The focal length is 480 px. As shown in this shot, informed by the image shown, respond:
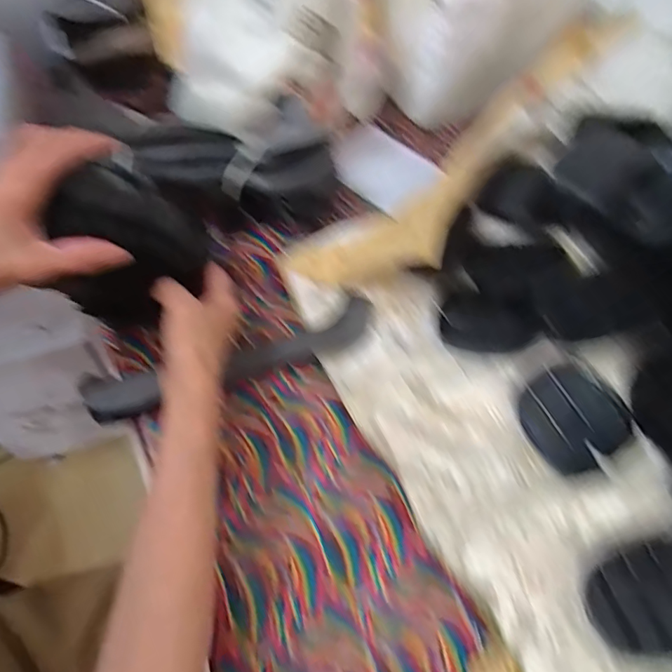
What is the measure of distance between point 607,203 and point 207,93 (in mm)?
456

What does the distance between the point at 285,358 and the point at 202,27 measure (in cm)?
42.2

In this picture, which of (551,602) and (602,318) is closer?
(551,602)

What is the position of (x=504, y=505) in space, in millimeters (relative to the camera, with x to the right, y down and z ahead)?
(144, 145, 412)

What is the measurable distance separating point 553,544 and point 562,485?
2.09 inches

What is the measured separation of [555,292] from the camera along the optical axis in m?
0.515

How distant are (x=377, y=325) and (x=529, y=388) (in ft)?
0.541

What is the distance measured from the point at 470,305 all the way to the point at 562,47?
1.448 feet

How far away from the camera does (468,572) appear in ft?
1.209

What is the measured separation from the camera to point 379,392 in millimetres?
469

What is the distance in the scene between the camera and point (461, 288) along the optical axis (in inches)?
20.88

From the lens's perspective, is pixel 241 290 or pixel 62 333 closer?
pixel 241 290

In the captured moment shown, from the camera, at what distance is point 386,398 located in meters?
0.467

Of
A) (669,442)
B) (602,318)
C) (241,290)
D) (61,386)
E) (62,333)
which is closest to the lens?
(669,442)

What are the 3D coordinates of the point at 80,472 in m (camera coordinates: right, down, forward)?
(-0.600, 0.320, 1.130)

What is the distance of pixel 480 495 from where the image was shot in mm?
417

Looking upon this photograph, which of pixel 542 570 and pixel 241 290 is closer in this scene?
pixel 542 570

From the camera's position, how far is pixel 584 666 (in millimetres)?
359

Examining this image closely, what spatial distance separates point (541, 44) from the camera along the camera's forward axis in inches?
26.99

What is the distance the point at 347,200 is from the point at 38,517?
40.76 inches

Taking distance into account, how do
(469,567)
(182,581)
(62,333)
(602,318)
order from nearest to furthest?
(182,581) < (469,567) < (602,318) < (62,333)

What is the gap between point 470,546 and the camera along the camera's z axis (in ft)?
1.250

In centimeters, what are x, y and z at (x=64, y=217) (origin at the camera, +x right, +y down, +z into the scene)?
(-20.9, -9.1, 37.0)
